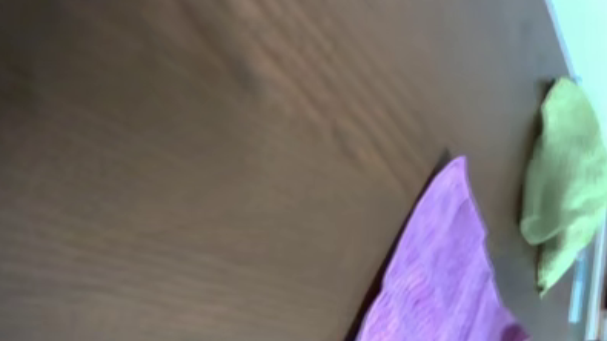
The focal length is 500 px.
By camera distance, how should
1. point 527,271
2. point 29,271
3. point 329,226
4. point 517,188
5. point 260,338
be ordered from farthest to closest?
point 527,271 → point 517,188 → point 329,226 → point 260,338 → point 29,271

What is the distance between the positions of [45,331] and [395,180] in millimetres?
234

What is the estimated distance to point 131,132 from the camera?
18.7 cm

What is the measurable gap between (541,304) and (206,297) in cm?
65.4

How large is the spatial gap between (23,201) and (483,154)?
1.354 ft

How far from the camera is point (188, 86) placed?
0.672ft

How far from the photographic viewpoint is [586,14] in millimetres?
668

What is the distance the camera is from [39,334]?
0.164m

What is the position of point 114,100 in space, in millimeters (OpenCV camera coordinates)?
(-66, -24, 181)

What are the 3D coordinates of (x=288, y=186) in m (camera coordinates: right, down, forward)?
(-0.007, 0.008, 0.255)

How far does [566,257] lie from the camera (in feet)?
2.173

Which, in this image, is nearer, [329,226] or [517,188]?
[329,226]

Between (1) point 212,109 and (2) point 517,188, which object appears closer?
(1) point 212,109

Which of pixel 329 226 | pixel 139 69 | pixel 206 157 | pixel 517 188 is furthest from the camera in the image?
pixel 517 188

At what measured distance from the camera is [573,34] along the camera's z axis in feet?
2.340

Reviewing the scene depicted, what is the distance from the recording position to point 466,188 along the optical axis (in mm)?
424

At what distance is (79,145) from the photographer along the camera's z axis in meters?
0.172

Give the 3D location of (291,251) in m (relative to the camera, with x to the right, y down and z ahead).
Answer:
(-0.006, 0.042, 0.259)

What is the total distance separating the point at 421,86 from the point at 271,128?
16.4 cm

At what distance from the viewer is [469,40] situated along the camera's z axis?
17.01 inches

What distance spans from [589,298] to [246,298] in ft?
3.866

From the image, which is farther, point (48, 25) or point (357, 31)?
point (357, 31)

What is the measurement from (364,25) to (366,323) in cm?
18.3
